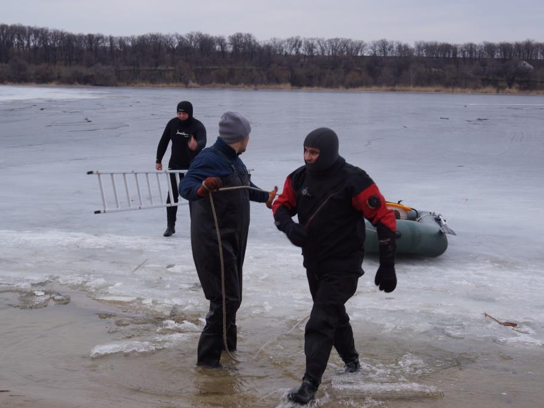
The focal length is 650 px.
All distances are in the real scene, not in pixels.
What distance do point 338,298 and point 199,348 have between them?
3.77 ft

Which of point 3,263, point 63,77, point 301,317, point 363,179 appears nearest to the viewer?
point 363,179

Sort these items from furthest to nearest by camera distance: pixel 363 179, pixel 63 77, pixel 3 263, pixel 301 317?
pixel 63 77, pixel 3 263, pixel 301 317, pixel 363 179

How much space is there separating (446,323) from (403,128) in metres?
18.6

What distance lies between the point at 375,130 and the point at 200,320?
18.0 m

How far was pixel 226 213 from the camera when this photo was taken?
4.40m

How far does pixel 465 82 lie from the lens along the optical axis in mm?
74687

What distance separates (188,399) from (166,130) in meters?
4.81

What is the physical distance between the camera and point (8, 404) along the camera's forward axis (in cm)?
389

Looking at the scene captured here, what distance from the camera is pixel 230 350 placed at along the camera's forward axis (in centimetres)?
469

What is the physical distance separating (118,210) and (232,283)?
3836 millimetres

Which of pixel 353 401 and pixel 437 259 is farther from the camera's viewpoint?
pixel 437 259

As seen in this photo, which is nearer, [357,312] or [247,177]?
[247,177]

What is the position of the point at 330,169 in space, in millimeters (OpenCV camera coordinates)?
(358, -209, 3995)

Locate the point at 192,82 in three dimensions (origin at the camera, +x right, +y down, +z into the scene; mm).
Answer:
(-9659, -14797, 79110)

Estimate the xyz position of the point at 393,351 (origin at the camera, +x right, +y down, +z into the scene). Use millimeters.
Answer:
(898, 1091, 4824)

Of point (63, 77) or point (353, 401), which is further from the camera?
point (63, 77)

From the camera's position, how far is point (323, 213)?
3.97 metres

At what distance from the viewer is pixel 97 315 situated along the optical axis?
17.9 ft

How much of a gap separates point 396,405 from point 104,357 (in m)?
2.05

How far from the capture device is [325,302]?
3960mm

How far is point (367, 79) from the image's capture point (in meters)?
80.0

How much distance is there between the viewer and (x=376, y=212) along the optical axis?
3876 mm
